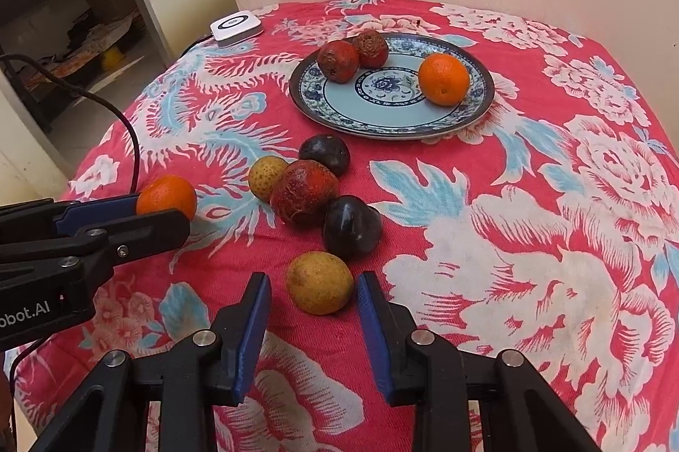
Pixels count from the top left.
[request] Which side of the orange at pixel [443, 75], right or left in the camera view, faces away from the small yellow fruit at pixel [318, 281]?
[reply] right
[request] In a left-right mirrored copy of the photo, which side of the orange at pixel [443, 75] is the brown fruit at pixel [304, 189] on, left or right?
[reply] right
